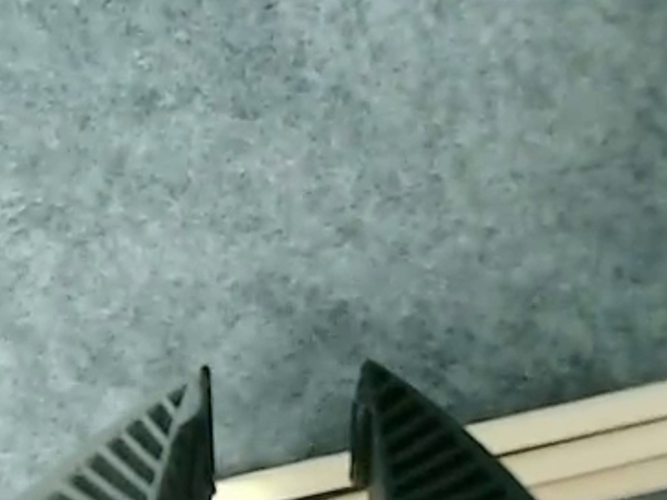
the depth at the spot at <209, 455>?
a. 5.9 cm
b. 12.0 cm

b.

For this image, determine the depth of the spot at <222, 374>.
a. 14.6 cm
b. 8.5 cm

a.

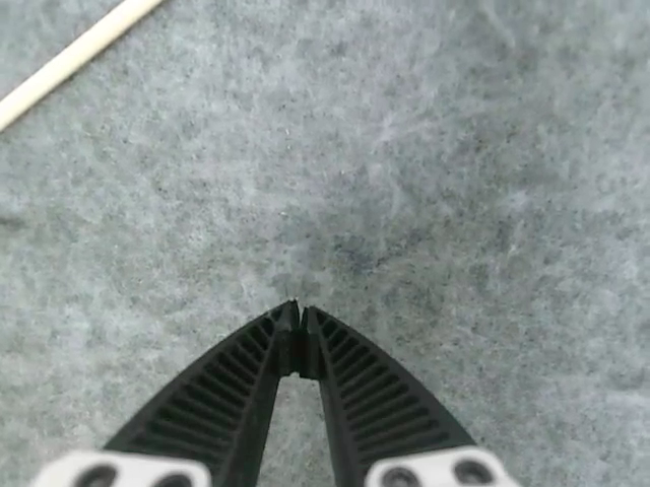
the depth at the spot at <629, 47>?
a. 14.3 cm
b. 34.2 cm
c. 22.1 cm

a.

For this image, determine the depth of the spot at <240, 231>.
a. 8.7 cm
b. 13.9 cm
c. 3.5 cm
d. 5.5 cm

b.

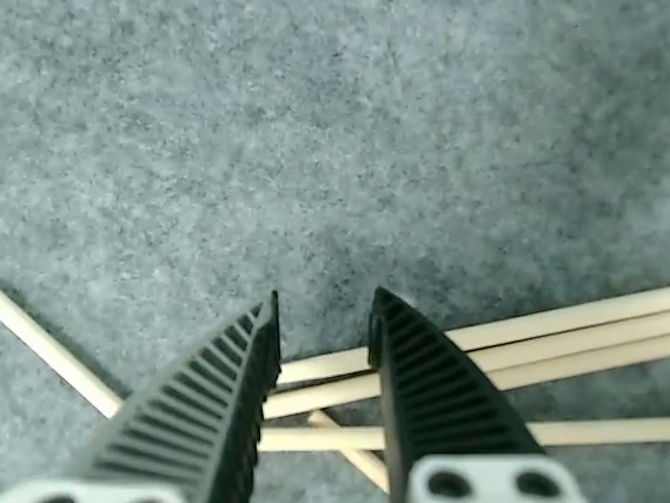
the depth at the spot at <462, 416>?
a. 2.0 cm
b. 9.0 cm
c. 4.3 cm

b.

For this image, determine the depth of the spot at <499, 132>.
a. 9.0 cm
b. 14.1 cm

b.

